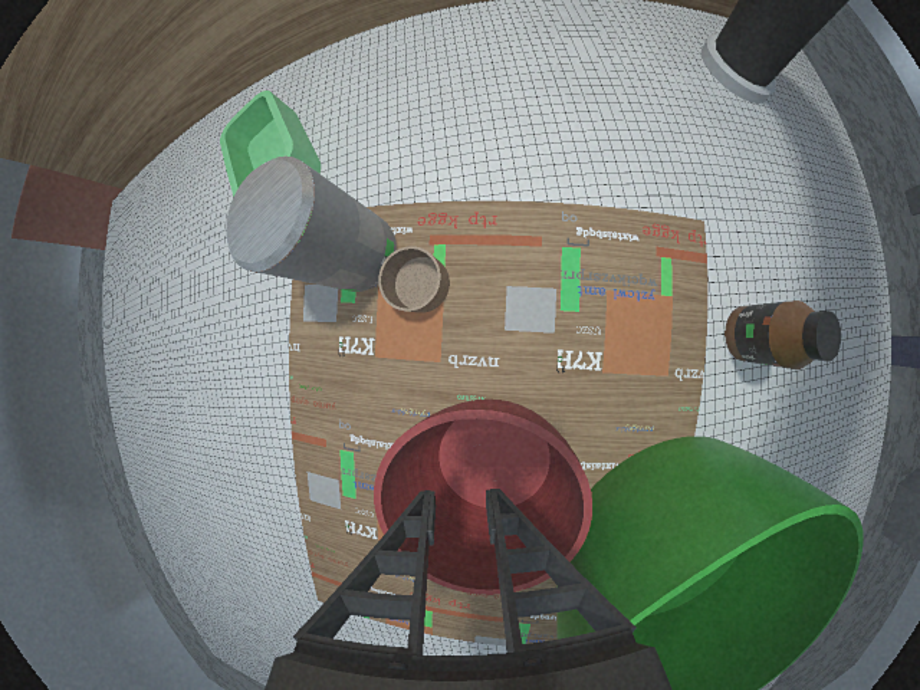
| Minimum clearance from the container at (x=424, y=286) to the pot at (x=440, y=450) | 7 centimeters |
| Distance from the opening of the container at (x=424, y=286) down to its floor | 3 centimeters |
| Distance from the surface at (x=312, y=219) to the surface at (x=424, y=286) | 12 centimeters |
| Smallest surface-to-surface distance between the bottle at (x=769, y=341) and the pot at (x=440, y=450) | 15 centimeters |
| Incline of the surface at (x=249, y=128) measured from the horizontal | 89° |
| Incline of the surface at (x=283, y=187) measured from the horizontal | 0° |
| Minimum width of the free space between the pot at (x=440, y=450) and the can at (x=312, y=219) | 10 centimeters |
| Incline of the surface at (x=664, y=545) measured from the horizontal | 90° |
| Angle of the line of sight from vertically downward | 11° |
